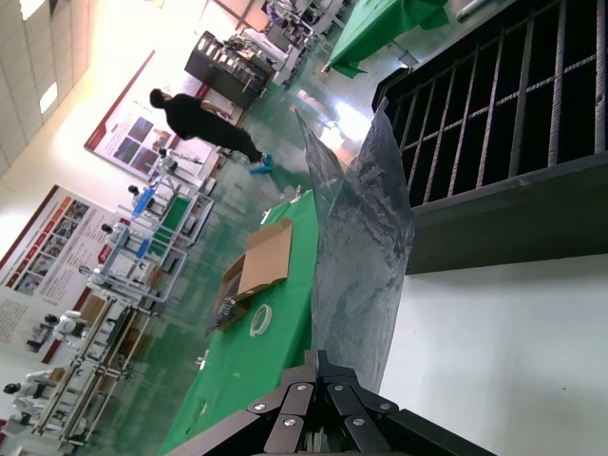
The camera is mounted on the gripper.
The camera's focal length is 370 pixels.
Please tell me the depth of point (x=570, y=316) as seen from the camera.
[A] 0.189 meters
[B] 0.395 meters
B
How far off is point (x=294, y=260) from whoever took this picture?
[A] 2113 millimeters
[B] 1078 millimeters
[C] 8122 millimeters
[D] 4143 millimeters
B
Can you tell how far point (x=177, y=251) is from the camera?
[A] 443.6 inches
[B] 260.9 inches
B
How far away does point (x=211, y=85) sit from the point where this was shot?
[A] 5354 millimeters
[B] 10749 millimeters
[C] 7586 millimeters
C
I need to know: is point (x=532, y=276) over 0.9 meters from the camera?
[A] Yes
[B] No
B
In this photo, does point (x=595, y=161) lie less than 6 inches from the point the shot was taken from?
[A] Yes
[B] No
B
